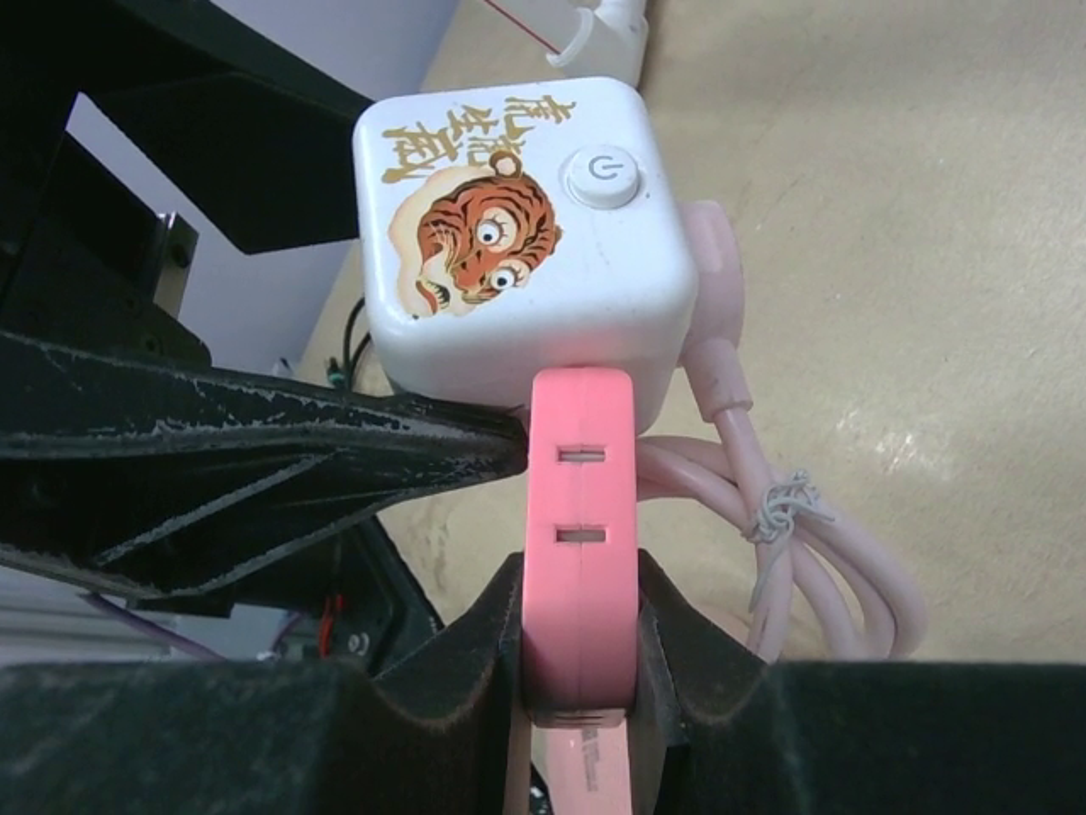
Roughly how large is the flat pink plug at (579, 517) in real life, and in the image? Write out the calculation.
Actual size: about 5.4 cm
Edge pixels: (579, 369), (579, 724)
Size in pixels = 724 - 369 = 355 px
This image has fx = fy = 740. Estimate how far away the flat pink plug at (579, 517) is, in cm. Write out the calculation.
Distance = focal length * actual size / size in pixels = 740 * 5.4 / 355 = 11.3 cm
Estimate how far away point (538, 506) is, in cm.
10.9
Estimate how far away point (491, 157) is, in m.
0.132
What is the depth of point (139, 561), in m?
0.136
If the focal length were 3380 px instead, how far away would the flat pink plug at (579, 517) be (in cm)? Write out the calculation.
Distance = focal length * actual size / size in pixels = 3380 * 5.4 / 355 = 51.4 cm
